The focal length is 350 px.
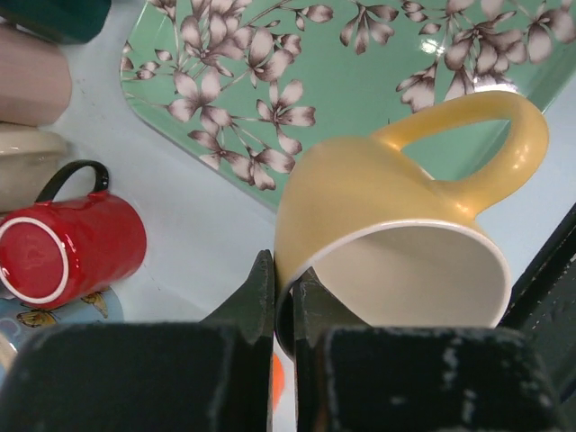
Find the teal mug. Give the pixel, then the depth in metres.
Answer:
[54, 13], 0.281 metres

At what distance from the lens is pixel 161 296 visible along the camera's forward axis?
1.146ft

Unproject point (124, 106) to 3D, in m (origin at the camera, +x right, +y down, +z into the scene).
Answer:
(-0.155, -0.104, 0.325)

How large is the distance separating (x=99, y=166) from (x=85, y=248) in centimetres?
9.0

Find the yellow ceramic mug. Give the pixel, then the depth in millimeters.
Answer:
(378, 225), 98 millimeters

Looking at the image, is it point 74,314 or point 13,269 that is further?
point 74,314

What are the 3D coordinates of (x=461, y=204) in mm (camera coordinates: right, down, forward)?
(54, -4, 110)

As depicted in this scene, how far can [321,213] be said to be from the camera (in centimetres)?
11.3

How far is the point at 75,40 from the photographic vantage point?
31.4cm

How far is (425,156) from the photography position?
10.82 inches

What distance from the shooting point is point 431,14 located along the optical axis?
0.845 ft

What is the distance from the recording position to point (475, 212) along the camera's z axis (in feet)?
0.365

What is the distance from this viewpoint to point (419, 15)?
0.259 m

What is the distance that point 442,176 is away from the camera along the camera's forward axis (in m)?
0.275

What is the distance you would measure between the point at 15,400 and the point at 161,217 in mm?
321

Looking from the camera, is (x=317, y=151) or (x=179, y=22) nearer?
(x=317, y=151)

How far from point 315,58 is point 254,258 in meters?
0.178

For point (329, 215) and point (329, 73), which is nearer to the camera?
point (329, 215)

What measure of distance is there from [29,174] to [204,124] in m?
0.171
